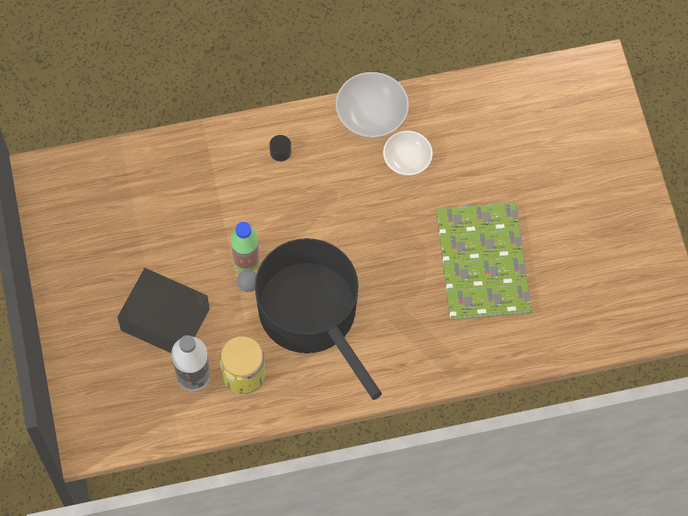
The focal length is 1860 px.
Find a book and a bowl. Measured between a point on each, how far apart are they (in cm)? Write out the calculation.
Book: pixel (483, 261), depth ≈ 372.6 cm
Bowl: pixel (371, 104), depth ≈ 386.9 cm
Offset across the image ≈ 39.3 cm
Depth offset = 386.9 - 372.6 = 14.3 cm
Distance = √(offset across the image² + depth offset²) = √(39.3² + 14.3²) = 41.8 cm
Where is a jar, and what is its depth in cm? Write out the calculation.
Pixel: (242, 365)
Edges: (220, 365), (264, 365)
Apparent size = 264 - 220 = 44 px
Physical size ≈ 8.3 cm
Depth = focal length × physical size / apparent size = 1860 × 8.3 / 44 = 350.9 cm
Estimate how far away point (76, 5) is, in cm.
467.9
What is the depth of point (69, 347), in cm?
366.0
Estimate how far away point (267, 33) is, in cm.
465.4
